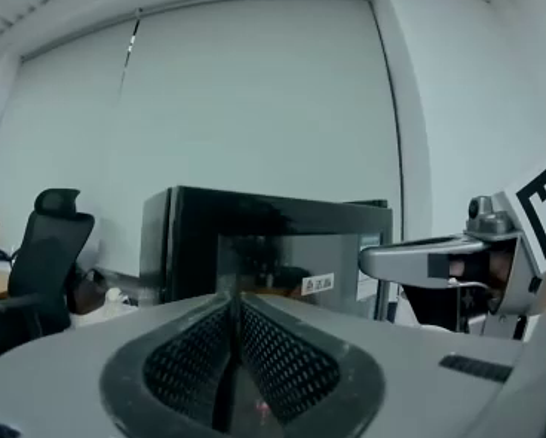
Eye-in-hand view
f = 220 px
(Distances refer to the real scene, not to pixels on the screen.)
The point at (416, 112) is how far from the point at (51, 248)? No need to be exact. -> 1988 mm.
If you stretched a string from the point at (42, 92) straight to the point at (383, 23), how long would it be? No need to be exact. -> 2782 mm.
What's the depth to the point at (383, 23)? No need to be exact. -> 1056 mm.
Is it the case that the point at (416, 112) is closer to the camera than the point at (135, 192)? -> Yes.
